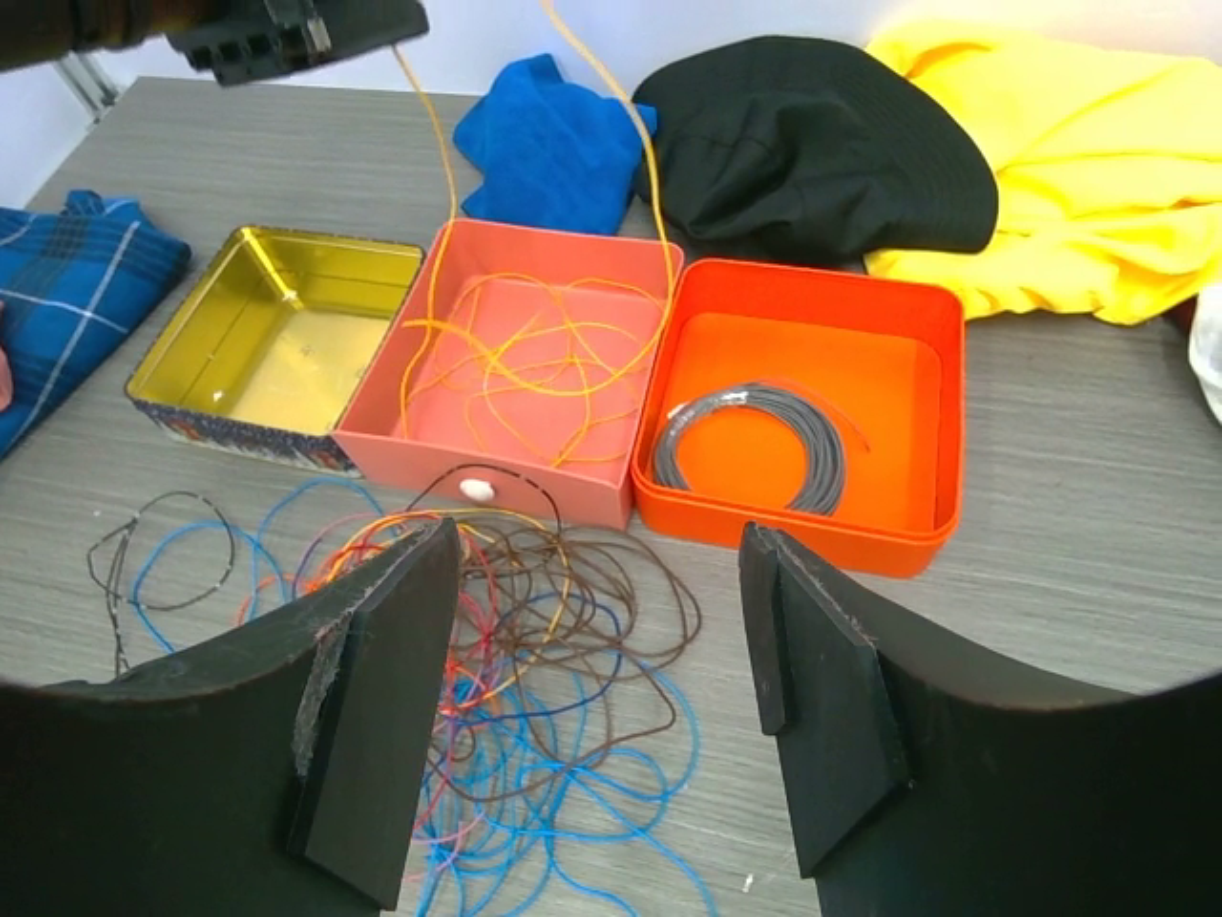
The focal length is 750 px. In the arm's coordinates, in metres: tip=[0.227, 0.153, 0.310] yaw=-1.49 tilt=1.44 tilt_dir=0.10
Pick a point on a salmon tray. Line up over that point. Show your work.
Salmon tray: pixel (552, 493)
Where the gripper would land: (676, 785)
Error right in the picture ≈ -0.066 m
Error up in the picture ≈ 0.157 m
Picture right, in the arm's axes = (cos(yaw), sin(yaw)) = (cos(-1.49), sin(-1.49)) = (0.081, -0.997)
Picture up, in the arm's axes = (-sin(yaw), cos(yaw)) = (0.997, 0.081)
Move = error right · picture right + error up · picture up = -0.066 · (0.081, -0.997) + 0.157 · (0.997, 0.081) = (0.151, 0.079) m
Target = tip + move = (0.227, 0.153) + (0.151, 0.079) = (0.378, 0.232) m
Distance to move = √(0.151² + 0.079²) = 0.170 m
Already lined up (within 0.02 m)? 0.170 ≥ 0.02, so no
